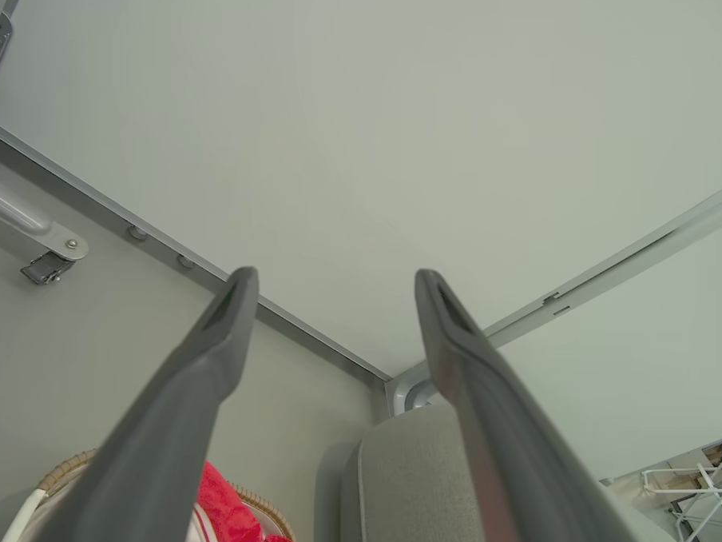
the point at (719, 161) camera depth	25.7 inches.
the point at (302, 190) observed depth	24.2 inches.
camera-to-point at (93, 75) distance	18.6 inches.
